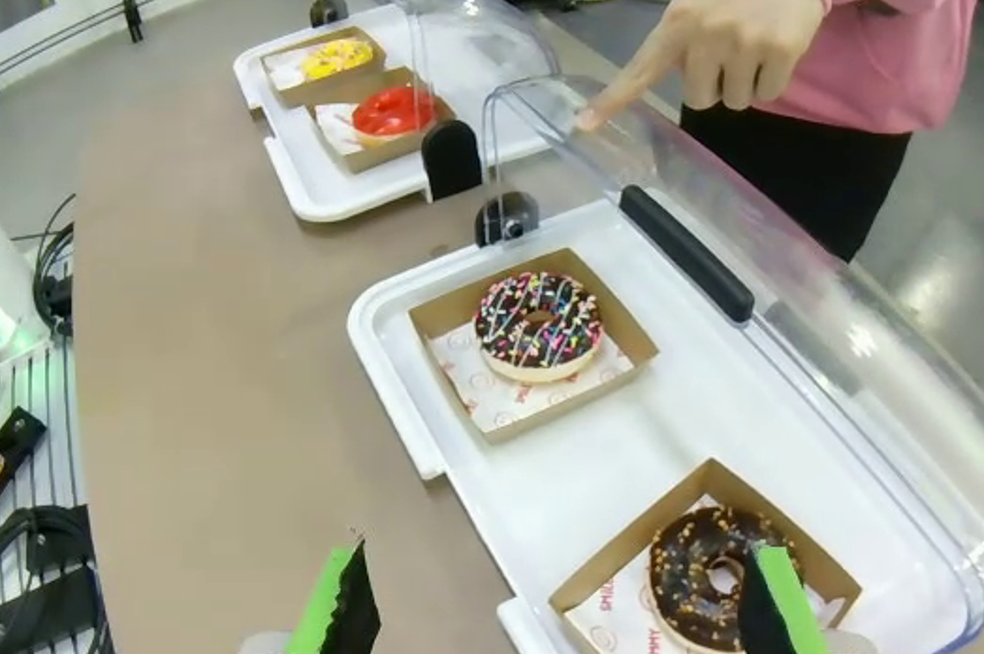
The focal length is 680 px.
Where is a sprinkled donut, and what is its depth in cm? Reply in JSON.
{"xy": [539, 329], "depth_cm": 48.2}
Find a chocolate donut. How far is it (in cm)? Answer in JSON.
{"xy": [706, 538], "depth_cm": 39.2}
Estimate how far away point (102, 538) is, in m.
0.425
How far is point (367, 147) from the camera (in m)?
0.674
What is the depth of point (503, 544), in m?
0.421
